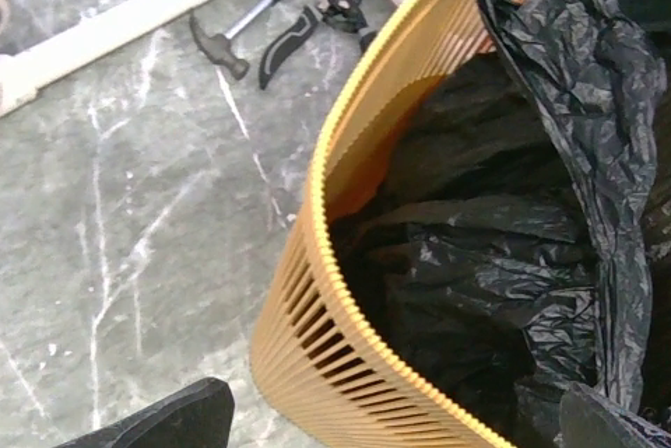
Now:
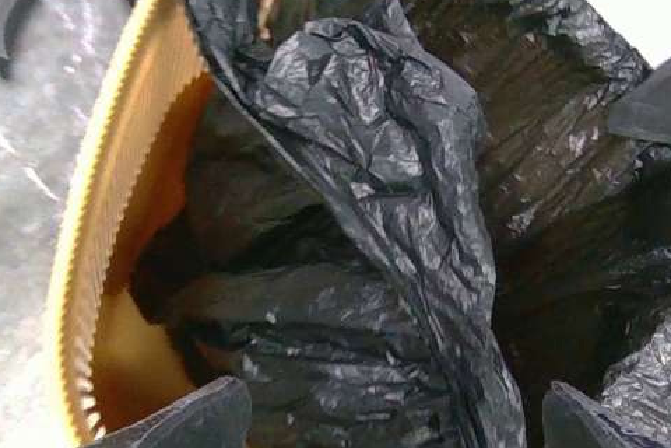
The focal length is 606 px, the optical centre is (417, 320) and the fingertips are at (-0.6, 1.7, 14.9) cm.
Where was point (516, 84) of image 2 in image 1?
out of view
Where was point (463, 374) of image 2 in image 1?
[610, 252]
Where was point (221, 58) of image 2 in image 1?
out of view
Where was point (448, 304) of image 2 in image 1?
[611, 190]
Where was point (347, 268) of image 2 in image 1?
[521, 197]
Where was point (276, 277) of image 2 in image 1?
[460, 200]
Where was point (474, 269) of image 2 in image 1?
[639, 165]
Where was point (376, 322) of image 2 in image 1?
[540, 230]
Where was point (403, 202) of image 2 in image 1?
[591, 118]
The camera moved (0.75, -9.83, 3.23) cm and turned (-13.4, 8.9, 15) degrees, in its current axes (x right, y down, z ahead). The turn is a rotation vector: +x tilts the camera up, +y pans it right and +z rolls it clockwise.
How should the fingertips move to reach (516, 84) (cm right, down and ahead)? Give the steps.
In image 1: out of view, so can't triangulate
Depth by eye ~ 27.8 cm
Right of the camera = (x - centre x) * depth / focal length = (516 - 417) * 27.8 / 606 = 4.5 cm
Down from the camera = (y - centre y) * depth / focal length = (84 - 320) * 27.8 / 606 = -10.8 cm
From the fingertips = (right, down, depth) - fingertips = (4.5, -10.8, 27.8) - (-0.6, 1.7, 14.9) = (5.1, -12.5, 12.9) cm
Would closing now pinch that exact spot? no
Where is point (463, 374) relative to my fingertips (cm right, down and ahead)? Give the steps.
In image 1: (610, 252)
Lens distortion: small
Without the rotation = (610, 252) rotated by (13.4, -8.9, -15) degrees = (477, 70)
Shift in y = 70 - 374 = -304 px
Pixels from centre = 70 - 320 = -250 px
Depth = (focal length * move down - pixels from centre * move ahead) / shift = (606 * (-9.83) - (-250) * 3.23) / (-304) = (-5956.98 - (-807.5)) / (-304) = -5149.48 / (-304) = 16.9 cm
Right of the camera = (x - centre x) * depth / focal length = (463 - 417) * 16.9 / 606 = 1.3 cm
Down from the camera = (y - centre y) * depth / focal length = (374 - 320) * 16.9 / 606 = 1.5 cm
From the fingertips = (right, down, depth) - fingertips = (1.3, 1.5, 16.9) - (-0.6, 1.7, 14.9) = (1.9, -0.2, 2.0) cm
Would closing now pinch that exact spot? maybe
